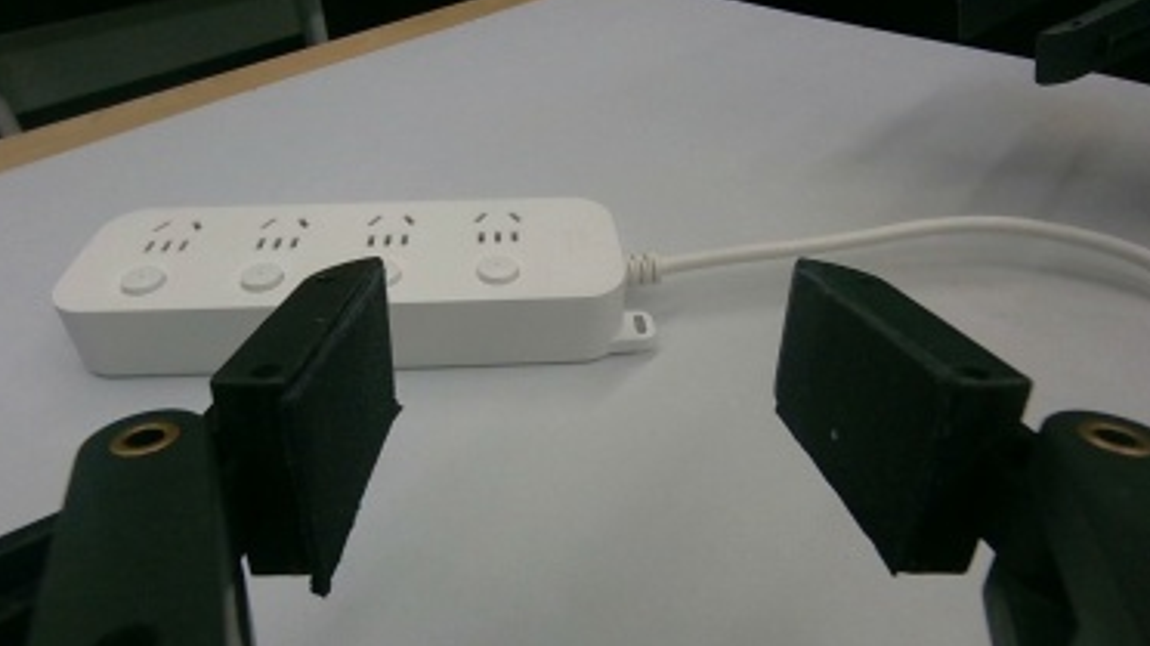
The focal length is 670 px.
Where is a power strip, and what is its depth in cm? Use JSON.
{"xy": [505, 270], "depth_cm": 24.2}
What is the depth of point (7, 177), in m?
0.363
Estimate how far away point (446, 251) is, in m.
0.254
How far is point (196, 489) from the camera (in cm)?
6.4
